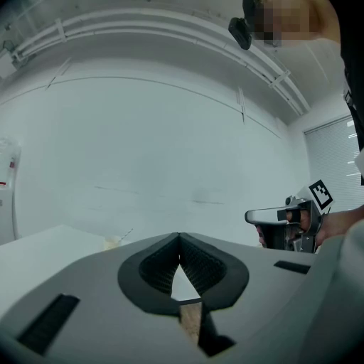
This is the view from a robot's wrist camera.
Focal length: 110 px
**Question:** How far into the scene is pixel (234, 137), counting from the camera?
**Answer:** About 985 mm.

**Question:** Camera distance of pixel (249, 152)?
**Answer:** About 1031 mm.

**Question:** Please report the distance between the lens and pixel (138, 232).
**Answer:** About 685 mm.

